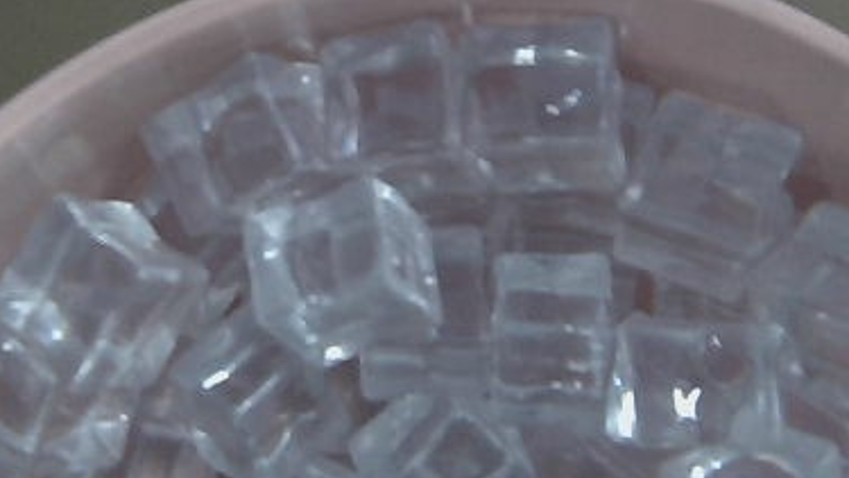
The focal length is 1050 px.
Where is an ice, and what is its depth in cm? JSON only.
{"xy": [338, 257], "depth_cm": 16.5}
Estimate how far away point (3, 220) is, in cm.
15.4
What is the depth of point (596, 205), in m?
0.17
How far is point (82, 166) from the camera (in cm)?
16.1
